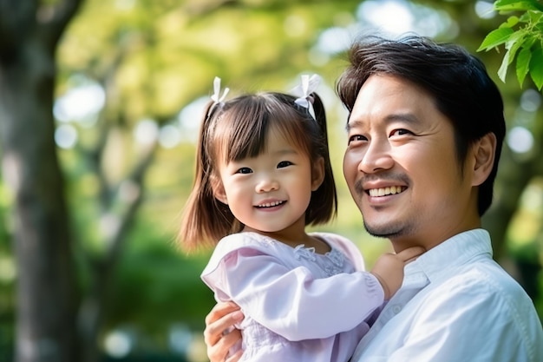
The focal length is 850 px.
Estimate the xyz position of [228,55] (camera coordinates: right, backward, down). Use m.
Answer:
(-0.56, -11.17, -1.64)

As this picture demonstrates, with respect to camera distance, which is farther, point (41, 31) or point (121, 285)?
point (121, 285)

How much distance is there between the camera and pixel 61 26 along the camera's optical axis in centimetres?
762

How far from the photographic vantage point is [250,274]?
2.38 metres

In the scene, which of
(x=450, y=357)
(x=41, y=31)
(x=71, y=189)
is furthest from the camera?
(x=71, y=189)

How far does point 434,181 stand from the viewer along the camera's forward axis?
7.48 ft

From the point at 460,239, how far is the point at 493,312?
362mm

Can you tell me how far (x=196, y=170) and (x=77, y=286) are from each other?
598 cm

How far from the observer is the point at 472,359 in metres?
1.93

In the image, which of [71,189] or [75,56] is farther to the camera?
[71,189]

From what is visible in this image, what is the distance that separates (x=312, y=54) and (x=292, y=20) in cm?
83

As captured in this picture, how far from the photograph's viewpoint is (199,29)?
1056 cm

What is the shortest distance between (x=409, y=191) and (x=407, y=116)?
20 cm

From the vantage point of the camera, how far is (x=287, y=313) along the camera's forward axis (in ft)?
7.46

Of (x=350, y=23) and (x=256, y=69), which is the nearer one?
(x=350, y=23)

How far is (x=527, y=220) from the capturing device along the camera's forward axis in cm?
1869

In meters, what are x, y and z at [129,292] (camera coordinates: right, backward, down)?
(-2.77, -16.58, 2.16)

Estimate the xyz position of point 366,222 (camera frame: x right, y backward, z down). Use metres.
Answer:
(0.26, -2.37, 0.12)

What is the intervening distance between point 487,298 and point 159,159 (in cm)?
1257

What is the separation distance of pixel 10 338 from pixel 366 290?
16383 millimetres

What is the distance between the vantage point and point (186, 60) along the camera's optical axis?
11.3 meters

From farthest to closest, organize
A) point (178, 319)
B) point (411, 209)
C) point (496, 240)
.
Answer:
1. point (178, 319)
2. point (496, 240)
3. point (411, 209)

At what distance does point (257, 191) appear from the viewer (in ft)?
8.08
